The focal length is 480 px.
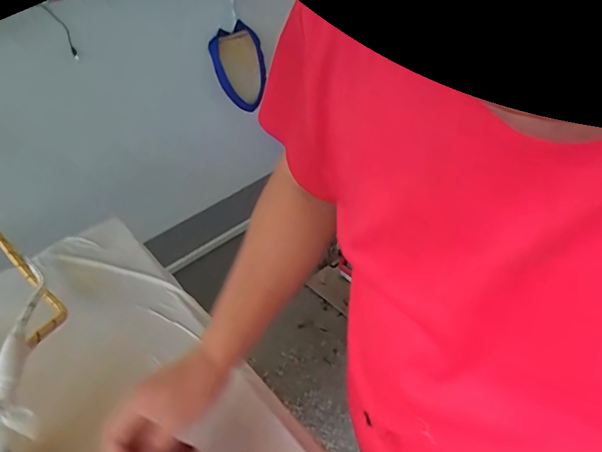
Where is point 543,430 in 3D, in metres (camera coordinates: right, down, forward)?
(0.135, 0.114, 0.267)

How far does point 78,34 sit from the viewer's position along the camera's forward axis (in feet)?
3.59

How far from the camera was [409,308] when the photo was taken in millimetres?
320

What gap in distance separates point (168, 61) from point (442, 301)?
136.3cm

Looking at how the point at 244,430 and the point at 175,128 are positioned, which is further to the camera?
the point at 175,128

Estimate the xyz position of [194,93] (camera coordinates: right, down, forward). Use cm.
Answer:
(-34.2, -42.5, 153.8)

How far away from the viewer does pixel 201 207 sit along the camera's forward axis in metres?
1.56

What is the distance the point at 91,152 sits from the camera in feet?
4.16

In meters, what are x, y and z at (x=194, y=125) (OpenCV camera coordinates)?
(-0.346, -0.328, 1.556)

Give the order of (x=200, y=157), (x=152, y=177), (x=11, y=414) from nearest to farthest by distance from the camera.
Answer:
(x=11, y=414) < (x=152, y=177) < (x=200, y=157)

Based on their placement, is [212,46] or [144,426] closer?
[144,426]

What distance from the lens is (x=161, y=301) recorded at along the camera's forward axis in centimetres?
72.5

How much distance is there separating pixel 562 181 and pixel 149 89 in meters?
1.34

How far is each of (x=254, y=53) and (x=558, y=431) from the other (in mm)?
1203

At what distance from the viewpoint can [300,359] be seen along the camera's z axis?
1630 mm

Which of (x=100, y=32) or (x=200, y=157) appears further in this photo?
(x=200, y=157)

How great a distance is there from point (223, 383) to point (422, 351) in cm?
24.7

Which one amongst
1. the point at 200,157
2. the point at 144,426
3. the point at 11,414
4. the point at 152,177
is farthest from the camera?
the point at 200,157

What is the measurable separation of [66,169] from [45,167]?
0.07 m

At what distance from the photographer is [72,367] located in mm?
624

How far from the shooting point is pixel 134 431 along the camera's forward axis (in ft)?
1.45

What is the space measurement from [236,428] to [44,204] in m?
0.69

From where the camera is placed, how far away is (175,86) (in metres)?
1.46
